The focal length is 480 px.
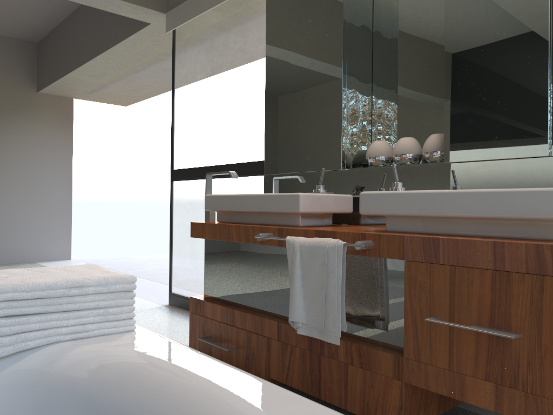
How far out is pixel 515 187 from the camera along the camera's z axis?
1.76 metres

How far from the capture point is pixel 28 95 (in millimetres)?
6488

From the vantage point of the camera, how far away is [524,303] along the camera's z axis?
1287mm

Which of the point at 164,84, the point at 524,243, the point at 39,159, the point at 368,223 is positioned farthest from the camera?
the point at 39,159

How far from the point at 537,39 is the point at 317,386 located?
1503mm

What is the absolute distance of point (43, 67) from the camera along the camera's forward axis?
250 inches

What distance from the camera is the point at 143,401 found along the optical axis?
79cm

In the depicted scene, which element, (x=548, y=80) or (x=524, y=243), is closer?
(x=524, y=243)

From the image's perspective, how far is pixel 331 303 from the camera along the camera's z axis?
1.68m

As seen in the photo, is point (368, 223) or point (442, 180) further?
point (368, 223)

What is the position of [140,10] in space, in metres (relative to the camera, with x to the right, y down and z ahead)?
(-1.06, -1.50, 3.74)

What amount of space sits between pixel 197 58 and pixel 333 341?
29.0ft

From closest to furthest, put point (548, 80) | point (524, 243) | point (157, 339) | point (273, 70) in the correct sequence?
point (157, 339) → point (524, 243) → point (548, 80) → point (273, 70)

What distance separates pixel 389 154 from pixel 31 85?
19.4 ft

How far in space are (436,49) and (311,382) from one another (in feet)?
5.22

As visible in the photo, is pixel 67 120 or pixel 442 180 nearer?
pixel 442 180

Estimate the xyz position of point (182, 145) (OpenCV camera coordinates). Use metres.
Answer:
(-1.24, -0.76, 6.34)

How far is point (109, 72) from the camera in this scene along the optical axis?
551 cm

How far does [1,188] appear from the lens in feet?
20.6

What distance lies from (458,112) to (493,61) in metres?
0.22

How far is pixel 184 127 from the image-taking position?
250 inches

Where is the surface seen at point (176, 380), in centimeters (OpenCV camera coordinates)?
(-17, 30, 81)

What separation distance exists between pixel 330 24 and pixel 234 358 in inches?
67.7
